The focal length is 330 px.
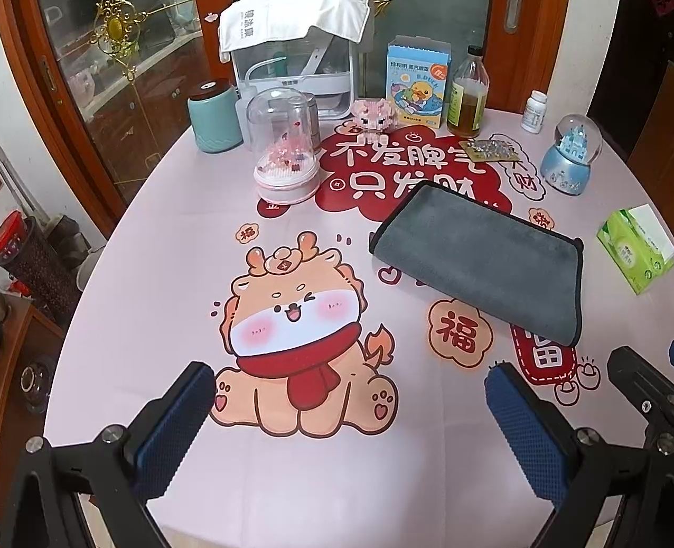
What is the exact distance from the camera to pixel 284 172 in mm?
472

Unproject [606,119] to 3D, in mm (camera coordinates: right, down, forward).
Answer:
(2638, -1532, 2092)

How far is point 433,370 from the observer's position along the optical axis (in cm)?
33.8

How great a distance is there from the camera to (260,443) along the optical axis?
30.1 centimetres

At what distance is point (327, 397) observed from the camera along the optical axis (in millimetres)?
328

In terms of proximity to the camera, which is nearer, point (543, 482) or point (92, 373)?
point (543, 482)

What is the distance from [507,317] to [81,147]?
1.402 meters

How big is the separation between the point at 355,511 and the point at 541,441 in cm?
26.7

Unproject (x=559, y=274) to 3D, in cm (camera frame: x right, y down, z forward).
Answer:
(31.3, 0.1, 38.2)

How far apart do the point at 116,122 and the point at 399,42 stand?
1.197m

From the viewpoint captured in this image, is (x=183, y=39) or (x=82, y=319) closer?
(x=82, y=319)

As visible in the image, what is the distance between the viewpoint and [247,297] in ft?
1.332

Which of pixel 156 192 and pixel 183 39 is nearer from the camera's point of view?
pixel 156 192

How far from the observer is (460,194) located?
482 millimetres

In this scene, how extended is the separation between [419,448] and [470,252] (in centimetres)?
26.2

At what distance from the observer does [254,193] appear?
523 mm

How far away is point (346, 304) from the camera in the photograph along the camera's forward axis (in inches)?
15.45

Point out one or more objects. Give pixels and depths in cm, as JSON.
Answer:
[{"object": "pink printed tablecloth", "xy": [297, 497], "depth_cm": 26.6}, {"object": "grey towel", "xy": [481, 259], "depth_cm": 40.9}]
